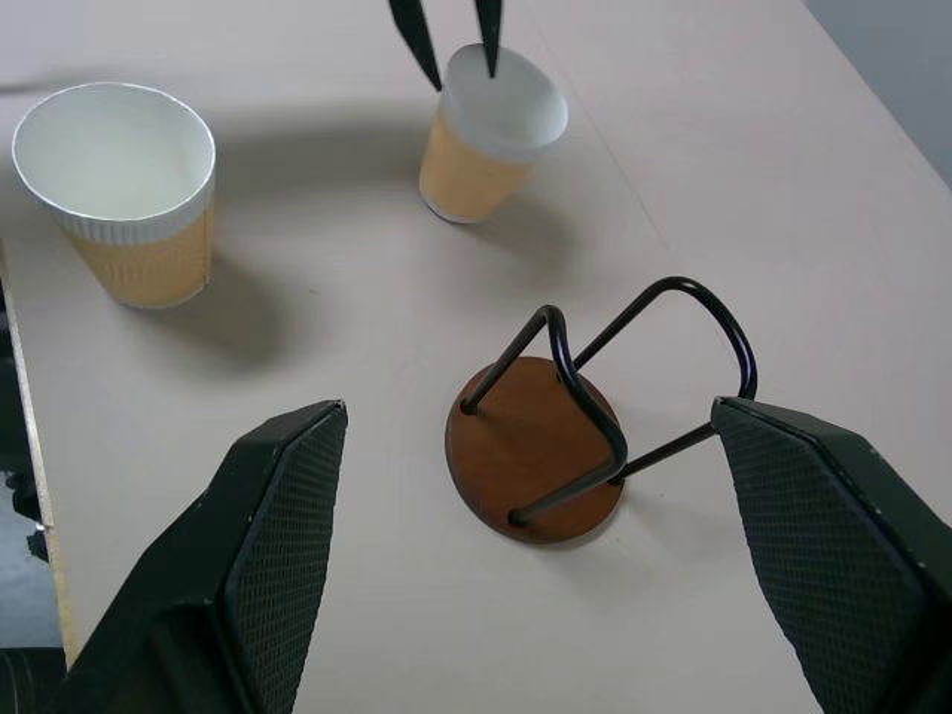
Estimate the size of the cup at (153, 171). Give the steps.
Physical size ~ 7.3 cm
Edges: (67, 237), (208, 130)
Size in pixels = sqrt((208 - 67)**2 + (237 - 130)**2) = 177 px
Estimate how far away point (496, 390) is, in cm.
33.0
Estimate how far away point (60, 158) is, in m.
0.251
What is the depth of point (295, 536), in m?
0.076
